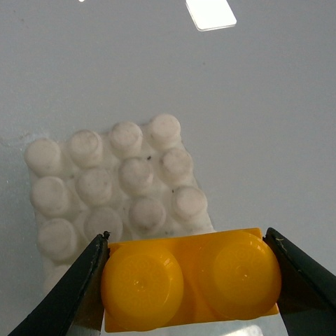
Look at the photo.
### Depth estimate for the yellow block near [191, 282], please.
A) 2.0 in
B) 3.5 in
B)

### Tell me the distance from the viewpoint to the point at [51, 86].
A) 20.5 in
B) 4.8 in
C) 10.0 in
C)

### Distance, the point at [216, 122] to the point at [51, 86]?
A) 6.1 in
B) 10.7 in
A)

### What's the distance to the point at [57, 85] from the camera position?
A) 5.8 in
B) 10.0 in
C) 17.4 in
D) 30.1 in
B)

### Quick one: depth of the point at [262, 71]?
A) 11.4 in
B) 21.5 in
A)

